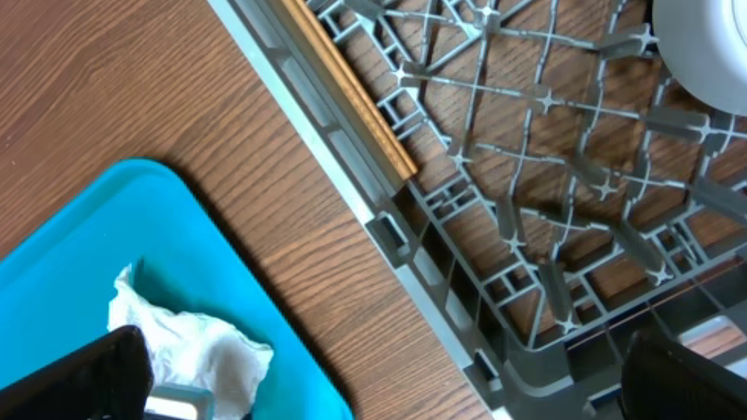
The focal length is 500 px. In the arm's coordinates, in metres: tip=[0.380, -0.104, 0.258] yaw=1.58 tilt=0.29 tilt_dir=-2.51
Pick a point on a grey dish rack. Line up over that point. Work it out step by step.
Grey dish rack: at (539, 371)
Spot straight below the gripper: (451, 152)
Error right in the picture ~ 0.064 m
Error up in the picture ~ -0.134 m
Picture right, in the arm's axes = (cos(yaw), sin(yaw)) = (cos(1.58), sin(1.58)) = (-0.009, 1.000)
Picture up, in the arm's axes = (-sin(yaw), cos(yaw)) = (-1.000, -0.009)
Move = error right * picture right + error up * picture up = 0.064 * (-0.009, 1.000) + (-0.134) * (-1.000, -0.009) = (0.133, 0.065) m
New position = tip + move = (0.380, -0.104) + (0.133, 0.065) = (0.513, -0.039) m
Length of the move = sqrt(0.133**2 + 0.065**2) = 0.148 m
Lined up before moving (within 0.02 m)? 0.148 >= 0.02, so no
